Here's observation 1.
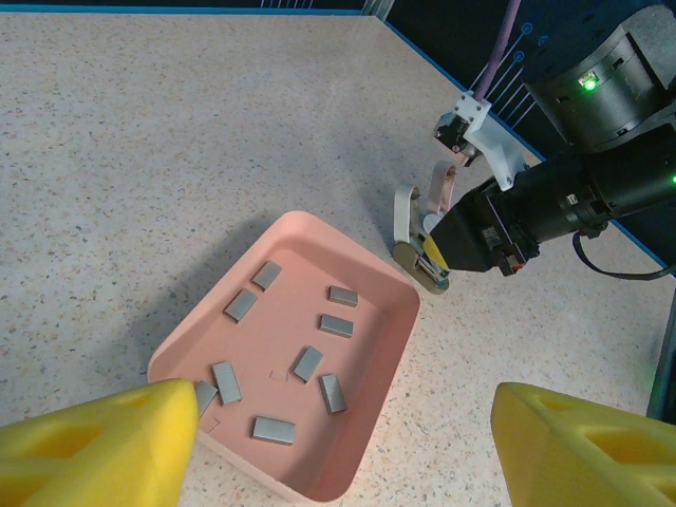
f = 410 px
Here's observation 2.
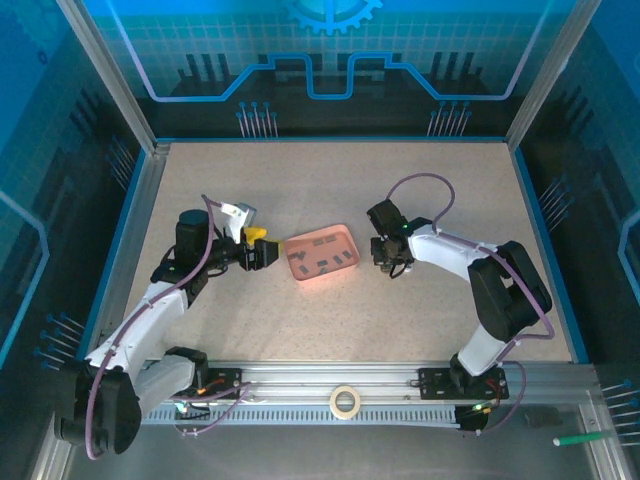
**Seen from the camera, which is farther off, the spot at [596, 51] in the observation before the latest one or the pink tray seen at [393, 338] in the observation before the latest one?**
pink tray seen at [393, 338] in the observation before the latest one

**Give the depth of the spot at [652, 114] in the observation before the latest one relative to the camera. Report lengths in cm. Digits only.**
22.2

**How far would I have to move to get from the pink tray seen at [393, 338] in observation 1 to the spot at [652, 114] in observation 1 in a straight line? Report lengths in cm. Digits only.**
21.7

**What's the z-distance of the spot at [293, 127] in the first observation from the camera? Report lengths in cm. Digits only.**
47.1

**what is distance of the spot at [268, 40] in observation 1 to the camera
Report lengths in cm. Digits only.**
57.0

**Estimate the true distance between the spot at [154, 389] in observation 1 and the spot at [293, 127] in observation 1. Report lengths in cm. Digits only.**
42.5

